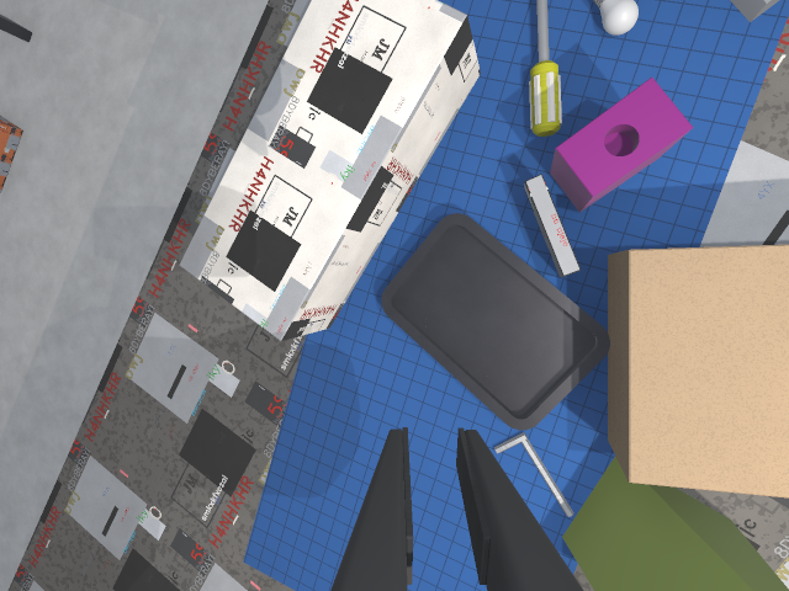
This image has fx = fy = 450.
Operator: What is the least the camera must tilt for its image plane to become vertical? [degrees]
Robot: 73
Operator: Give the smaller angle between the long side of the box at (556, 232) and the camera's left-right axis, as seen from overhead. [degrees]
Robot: 68
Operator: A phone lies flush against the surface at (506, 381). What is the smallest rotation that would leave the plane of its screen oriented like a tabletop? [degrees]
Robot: 0
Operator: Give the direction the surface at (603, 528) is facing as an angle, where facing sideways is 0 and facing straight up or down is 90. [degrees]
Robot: 25
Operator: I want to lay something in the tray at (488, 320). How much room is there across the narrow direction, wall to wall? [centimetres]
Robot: 8.2
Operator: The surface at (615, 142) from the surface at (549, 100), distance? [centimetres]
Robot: 6.4
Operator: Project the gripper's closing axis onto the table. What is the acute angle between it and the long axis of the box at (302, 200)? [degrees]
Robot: 58
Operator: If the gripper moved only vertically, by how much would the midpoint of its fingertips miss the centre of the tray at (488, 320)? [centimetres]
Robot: 1.0
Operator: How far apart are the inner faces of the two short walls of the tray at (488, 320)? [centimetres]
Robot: 13.5
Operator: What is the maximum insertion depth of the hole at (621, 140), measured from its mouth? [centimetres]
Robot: 1.6
